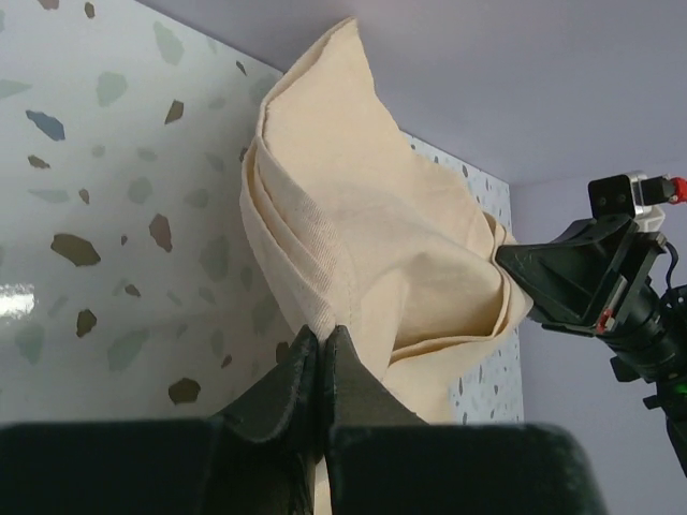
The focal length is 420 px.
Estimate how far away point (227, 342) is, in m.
0.251
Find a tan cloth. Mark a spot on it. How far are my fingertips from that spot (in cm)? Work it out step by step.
Where the fingertips would meet: pixel (327, 330), depth ≈ 14.8 cm
Tan cloth: pixel (373, 241), depth ≈ 20.7 cm
Ahead = object depth − fingertip depth = 20.7 − 14.8 = 5.9 cm
Right of the fingertips ≈ 1.9 cm
Down from the fingertips ≈ -3.4 cm
Straight-line distance = √(ahead² + right² + down²) = √(5.9² + 1.9² + (-3.4)²) = 7.1 cm
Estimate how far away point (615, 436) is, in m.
0.700
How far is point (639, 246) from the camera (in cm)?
31.9
